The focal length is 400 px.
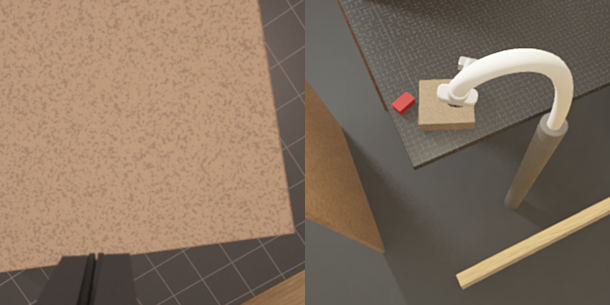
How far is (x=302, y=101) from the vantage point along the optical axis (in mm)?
205

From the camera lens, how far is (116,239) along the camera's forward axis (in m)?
0.187

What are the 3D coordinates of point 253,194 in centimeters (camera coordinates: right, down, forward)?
(4.4, 1.8, 17.3)

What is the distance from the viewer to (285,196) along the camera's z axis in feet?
0.561

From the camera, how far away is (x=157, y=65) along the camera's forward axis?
170mm

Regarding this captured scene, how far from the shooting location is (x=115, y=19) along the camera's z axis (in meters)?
0.169

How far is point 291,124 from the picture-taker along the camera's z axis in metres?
0.208

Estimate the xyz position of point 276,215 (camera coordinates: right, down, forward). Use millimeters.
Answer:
(54, 27, 173)

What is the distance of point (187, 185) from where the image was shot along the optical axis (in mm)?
177

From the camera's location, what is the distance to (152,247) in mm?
185

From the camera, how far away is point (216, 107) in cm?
16.9
